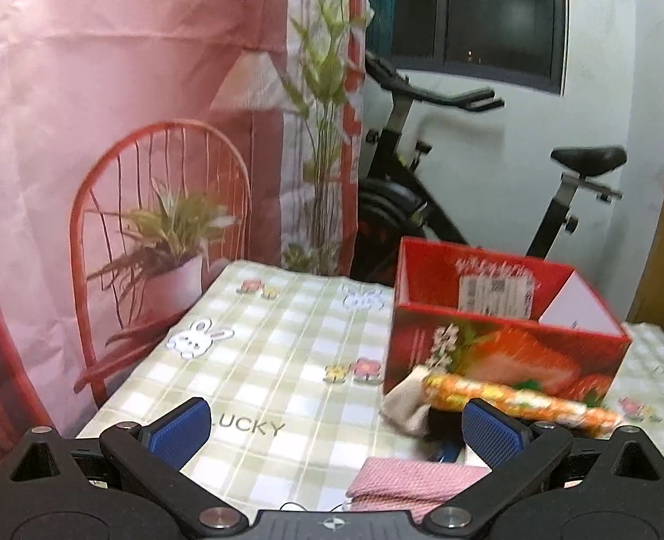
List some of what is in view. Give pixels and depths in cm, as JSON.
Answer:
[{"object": "red strawberry box", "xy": [505, 342], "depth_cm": 40.4}, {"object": "orange patterned roll", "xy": [520, 400], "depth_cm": 30.1}, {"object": "exercise bike", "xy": [423, 191], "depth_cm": 124.9}, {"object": "pink cloth", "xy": [415, 481], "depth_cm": 28.7}]

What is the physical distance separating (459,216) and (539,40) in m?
0.825

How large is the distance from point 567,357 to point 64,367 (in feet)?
2.233

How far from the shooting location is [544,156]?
125.5 centimetres

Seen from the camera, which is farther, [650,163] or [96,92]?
[650,163]

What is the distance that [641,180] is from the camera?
0.924m

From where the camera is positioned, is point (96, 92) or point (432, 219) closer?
point (96, 92)

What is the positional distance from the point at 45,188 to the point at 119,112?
0.501 ft

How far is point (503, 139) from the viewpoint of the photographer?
1.308 m

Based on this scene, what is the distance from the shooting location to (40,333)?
0.424m

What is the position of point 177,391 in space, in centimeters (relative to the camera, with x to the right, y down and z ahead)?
(-19.6, 14.9, 44.9)

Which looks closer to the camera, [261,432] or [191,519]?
[191,519]

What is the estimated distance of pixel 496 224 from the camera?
4.648 feet

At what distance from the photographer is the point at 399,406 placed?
403mm

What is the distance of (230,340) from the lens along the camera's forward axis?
0.556 metres

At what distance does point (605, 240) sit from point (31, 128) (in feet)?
5.398

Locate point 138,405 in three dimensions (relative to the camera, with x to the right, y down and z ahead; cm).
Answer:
(-23.9, 16.1, 41.8)

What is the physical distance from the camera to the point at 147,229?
1.883 feet
